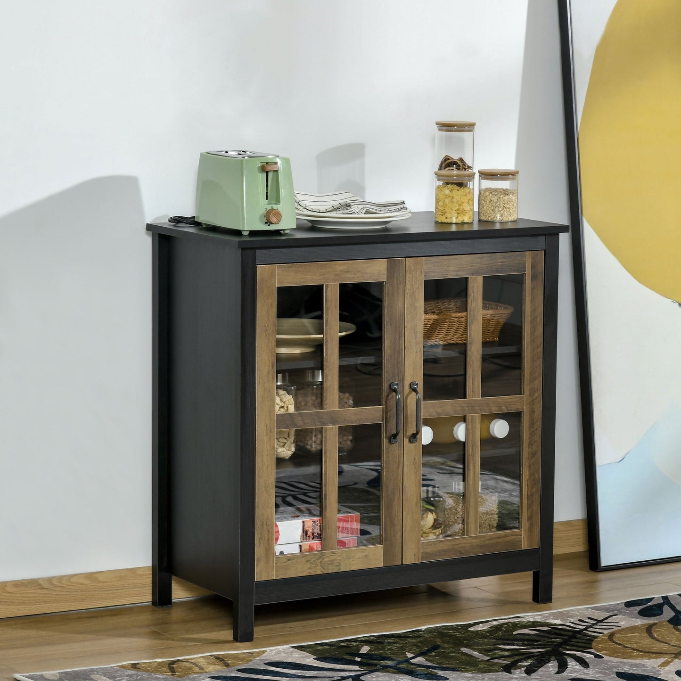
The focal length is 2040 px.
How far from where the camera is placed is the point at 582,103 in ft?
21.6

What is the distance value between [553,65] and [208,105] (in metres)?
1.36

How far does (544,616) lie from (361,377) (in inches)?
35.4

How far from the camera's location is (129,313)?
5.79 metres

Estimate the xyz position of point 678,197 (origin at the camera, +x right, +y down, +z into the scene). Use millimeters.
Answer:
(1111, -471, 6704)

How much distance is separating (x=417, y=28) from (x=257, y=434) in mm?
1628

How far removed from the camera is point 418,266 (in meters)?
5.46

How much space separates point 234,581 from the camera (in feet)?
17.4

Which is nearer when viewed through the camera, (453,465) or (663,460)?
(453,465)

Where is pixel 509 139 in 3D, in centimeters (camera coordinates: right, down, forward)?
(54, -65, 656)

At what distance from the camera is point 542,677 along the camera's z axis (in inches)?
194

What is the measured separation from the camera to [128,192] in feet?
18.8

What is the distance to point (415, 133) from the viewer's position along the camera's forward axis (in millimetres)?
6317

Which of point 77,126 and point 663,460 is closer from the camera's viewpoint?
point 77,126

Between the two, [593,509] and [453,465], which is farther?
[593,509]

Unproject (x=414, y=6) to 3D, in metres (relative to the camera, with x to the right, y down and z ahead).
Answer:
(0.23, -1.02, 6.22)

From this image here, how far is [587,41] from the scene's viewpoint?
21.4 ft

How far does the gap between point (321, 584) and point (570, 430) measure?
66.7 inches

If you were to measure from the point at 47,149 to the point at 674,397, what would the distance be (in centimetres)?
243

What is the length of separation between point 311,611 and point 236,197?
1334 millimetres

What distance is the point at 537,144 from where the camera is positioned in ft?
21.8
